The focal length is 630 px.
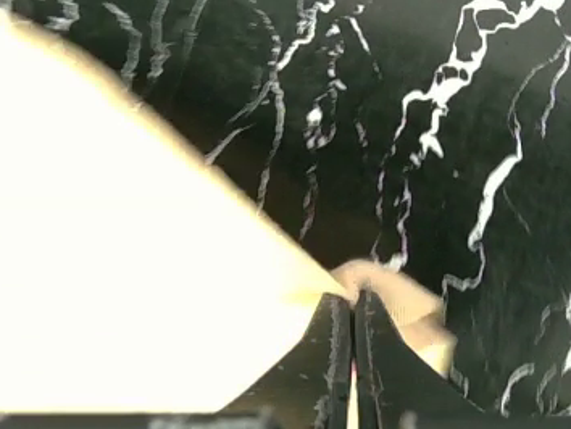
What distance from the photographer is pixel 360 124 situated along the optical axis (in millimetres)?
302

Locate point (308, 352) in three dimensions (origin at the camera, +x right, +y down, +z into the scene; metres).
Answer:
(0.004, 0.023, 0.104)

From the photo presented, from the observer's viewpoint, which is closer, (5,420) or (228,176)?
(5,420)

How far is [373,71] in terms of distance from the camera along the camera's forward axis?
0.987 feet

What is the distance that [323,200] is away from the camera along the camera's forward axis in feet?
1.001

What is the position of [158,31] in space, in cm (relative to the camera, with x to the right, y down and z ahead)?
(-6.0, -8.8, 31.2)

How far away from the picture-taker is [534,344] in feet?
0.970

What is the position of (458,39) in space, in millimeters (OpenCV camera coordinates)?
(83, -84, 296)

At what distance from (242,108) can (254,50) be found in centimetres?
2.8

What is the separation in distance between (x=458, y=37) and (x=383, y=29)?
0.037 meters

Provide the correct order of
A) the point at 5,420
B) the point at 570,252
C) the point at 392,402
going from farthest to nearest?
the point at 570,252
the point at 392,402
the point at 5,420

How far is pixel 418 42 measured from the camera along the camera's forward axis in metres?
0.298

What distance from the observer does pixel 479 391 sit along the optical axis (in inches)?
11.78

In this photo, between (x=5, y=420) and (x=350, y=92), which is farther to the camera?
(x=350, y=92)

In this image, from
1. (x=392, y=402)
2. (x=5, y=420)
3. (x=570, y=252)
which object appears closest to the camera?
(x=5, y=420)

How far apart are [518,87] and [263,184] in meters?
0.131

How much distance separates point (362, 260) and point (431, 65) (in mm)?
99

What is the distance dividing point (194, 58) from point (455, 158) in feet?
0.440

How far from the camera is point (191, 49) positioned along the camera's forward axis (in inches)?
12.21

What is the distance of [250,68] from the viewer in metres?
0.307

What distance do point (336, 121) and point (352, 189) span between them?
0.033 meters

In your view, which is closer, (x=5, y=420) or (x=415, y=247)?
(x=5, y=420)

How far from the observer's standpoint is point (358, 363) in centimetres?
10.1
